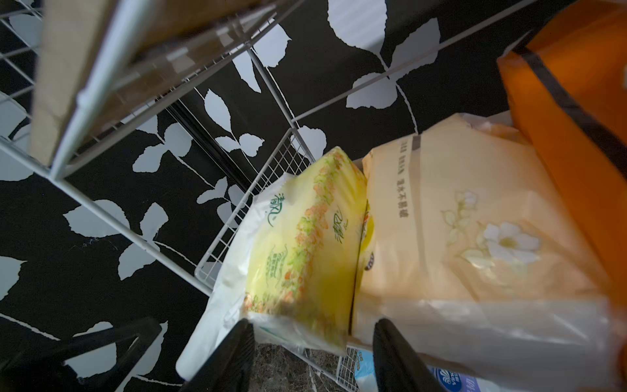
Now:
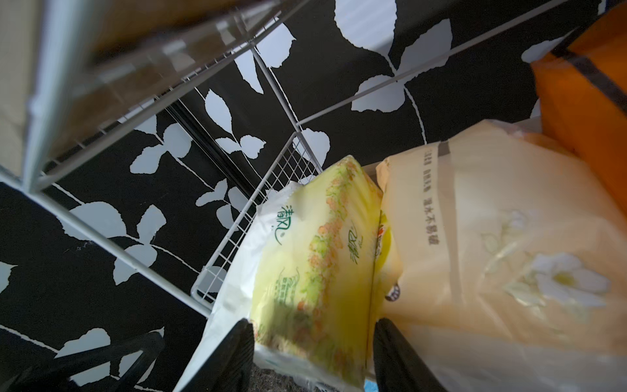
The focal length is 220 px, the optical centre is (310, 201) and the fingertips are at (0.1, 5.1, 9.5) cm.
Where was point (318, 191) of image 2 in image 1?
[307, 179]
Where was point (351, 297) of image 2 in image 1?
[335, 271]
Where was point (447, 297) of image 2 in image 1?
[416, 266]
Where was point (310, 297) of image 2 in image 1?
[295, 267]
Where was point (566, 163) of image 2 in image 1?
[514, 148]
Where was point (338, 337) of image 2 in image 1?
[321, 303]
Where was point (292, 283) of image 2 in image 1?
[281, 257]
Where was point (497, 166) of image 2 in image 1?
[459, 152]
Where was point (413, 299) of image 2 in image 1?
[388, 269]
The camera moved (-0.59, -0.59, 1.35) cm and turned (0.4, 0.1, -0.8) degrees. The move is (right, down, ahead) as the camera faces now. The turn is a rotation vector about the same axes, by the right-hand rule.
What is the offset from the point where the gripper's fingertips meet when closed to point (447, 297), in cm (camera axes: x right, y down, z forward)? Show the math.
In image 1: (416, 266)
Lens distortion: small
Corrected for the turn = (416, 266) rotated by (-0.4, -0.1, 0.8) degrees = (415, 269)
Parallax in x = 415 - 447 = -32 px
Pixels from centre = 415 - 310 = 105 px
Depth = (focal length * move right - pixels from centre * move ahead) / parallax = (220 * (-0.59) - 105 * 1.35) / (-32) = (-129.8 - 141.75) / (-32) = -271.55 / (-32) = 8.5 cm
Right of the camera ≈ 5.3 cm
Down from the camera ≈ 3.5 cm
Offset = (right, down, depth) - fingertips = (5.3, 3.5, 8.5) - (0.1, 5.1, 9.5) = (5.2, -1.6, -1.0) cm
Is that point where the fingertips would close? no
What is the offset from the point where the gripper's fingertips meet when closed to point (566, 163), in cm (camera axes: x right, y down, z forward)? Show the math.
In image 1: (514, 148)
Lens distortion: small
Corrected for the turn = (514, 148) rotated by (-0.4, -0.1, 0.8) degrees = (514, 153)
Parallax in x = 514 - 566 = -52 px
Pixels from centre = 514 - 310 = 204 px
Depth = (focal length * move right - pixels from centre * move ahead) / parallax = (220 * (-0.59) - 204 * 1.35) / (-52) = (-129.8 - 275.4) / (-52) = -405.2 / (-52) = 7.8 cm
Right of the camera = (x - centre x) * depth / focal length = (566 - 310) * 7.8 / 220 = 9.1 cm
Down from the camera = (y - centre y) * depth / focal length = (163 - 201) * 7.8 / 220 = -1.3 cm
Offset = (right, down, depth) - fingertips = (9.1, -1.3, 7.8) - (0.1, 5.1, 9.5) = (9.0, -6.4, -1.7) cm
Is that point where the fingertips would close? no
